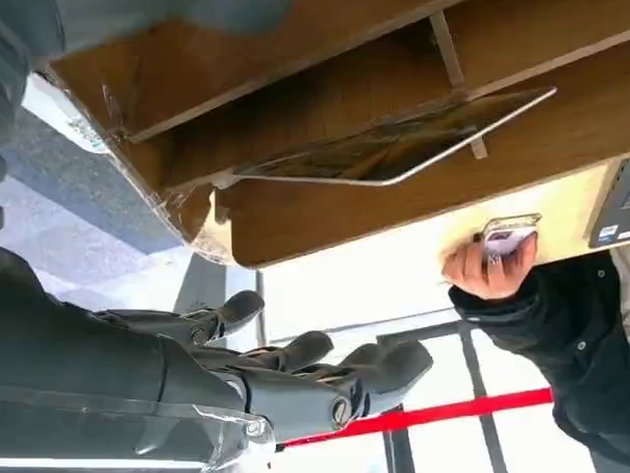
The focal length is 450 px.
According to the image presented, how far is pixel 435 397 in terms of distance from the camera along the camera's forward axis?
10.587 ft

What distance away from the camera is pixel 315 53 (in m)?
0.121

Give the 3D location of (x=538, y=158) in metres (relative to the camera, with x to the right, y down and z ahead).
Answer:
(0.069, -0.024, 0.139)

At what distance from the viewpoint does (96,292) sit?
2297 millimetres

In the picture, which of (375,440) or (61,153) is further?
(375,440)

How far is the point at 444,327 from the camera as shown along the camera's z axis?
343.4 cm

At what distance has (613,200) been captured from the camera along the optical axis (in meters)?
0.440

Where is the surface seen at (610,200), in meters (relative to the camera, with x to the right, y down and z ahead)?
(0.287, -0.035, 0.439)

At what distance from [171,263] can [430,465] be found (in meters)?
2.188

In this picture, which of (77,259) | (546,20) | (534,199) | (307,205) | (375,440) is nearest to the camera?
(546,20)

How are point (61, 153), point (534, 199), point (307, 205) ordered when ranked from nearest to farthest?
point (307, 205), point (534, 199), point (61, 153)

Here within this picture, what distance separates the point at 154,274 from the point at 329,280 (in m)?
1.809

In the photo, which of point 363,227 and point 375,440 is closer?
point 363,227

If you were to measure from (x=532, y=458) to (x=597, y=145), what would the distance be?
10.697ft

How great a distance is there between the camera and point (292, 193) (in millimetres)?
174

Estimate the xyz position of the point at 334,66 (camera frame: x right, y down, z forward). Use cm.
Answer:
(0.7, -5.7, 15.1)

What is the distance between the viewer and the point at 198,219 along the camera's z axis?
17.6cm

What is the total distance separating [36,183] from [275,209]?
1607 mm

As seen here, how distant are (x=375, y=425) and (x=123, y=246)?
126.3 cm

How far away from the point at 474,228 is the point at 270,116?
0.382m

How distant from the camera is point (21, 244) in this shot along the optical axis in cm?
179.8

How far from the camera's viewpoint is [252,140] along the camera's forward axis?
0.502 ft

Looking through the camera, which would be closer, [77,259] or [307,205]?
[307,205]
